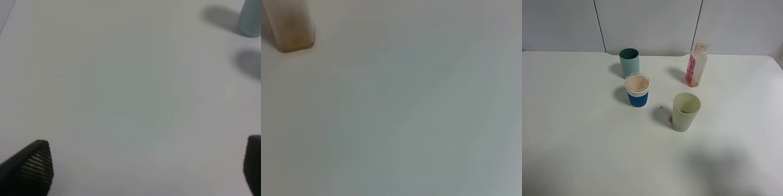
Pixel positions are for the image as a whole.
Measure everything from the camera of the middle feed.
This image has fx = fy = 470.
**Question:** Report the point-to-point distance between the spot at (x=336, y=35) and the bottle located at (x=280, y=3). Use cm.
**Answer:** Roughly 7.1 cm

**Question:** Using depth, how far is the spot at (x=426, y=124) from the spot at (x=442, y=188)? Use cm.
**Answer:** Roughly 6.8 cm

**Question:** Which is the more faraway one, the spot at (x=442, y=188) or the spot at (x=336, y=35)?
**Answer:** The spot at (x=336, y=35)

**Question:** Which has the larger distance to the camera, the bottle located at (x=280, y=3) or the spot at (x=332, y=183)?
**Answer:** The bottle located at (x=280, y=3)

